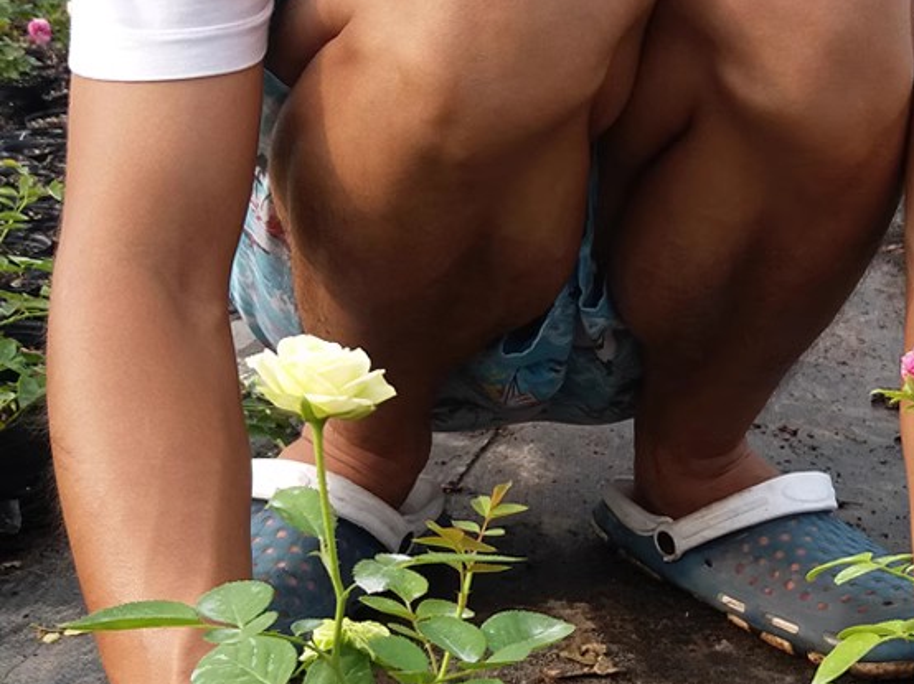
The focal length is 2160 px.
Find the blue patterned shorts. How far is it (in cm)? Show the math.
Pixel: (504, 371)
Opposite edges: (243, 239), (636, 394)
Size in the image = √((636 − 243)² + (394 − 239)²) = 422 px
Physical size ≈ 24.1 cm
Depth = focal length × physical size / size in the image = 2160 × 24.1 / 422 = 123.4 cm
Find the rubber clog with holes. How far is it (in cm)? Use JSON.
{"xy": [767, 564], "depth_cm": 128.1}
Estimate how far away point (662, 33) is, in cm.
105.7
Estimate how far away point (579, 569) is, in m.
1.356
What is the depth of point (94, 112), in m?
0.940
